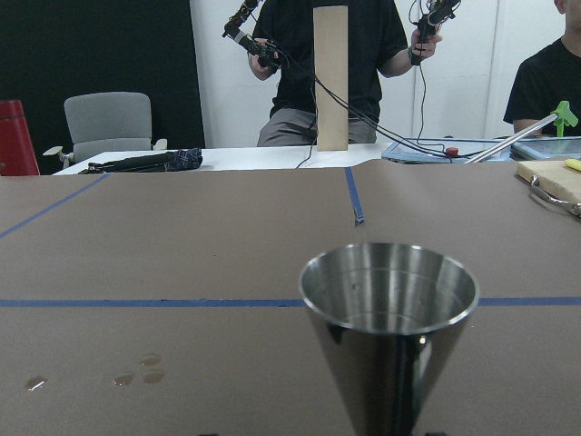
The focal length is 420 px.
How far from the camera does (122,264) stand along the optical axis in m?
0.397

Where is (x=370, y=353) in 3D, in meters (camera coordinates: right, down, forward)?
(0.019, 0.032, 0.102)

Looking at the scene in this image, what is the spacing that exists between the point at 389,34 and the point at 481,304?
4.797ft

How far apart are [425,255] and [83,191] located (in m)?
0.621

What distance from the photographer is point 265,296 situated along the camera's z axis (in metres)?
0.332

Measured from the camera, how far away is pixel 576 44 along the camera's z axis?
1504 mm

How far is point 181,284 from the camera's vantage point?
357mm

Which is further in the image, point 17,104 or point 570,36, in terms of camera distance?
point 570,36

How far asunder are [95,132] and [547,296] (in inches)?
94.37

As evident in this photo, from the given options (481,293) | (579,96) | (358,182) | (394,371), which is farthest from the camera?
(579,96)

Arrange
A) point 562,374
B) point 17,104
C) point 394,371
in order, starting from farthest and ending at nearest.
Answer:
point 17,104, point 562,374, point 394,371

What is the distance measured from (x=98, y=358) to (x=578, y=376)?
289mm

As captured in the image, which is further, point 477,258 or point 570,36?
point 570,36

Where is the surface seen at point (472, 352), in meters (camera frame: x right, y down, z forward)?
(0.112, 0.082, 0.260)

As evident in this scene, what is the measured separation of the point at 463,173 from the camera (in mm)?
625

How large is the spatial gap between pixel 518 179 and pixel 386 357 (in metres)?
0.569

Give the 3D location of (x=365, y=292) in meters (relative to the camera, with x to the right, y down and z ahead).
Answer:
(0.024, 0.024, 0.138)

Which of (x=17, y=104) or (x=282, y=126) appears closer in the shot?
(x=17, y=104)

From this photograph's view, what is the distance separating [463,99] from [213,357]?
100.70 inches

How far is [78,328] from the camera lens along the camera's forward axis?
305 mm

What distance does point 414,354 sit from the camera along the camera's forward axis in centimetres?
10.1

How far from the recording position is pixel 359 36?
1490 mm

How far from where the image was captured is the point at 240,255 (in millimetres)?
404
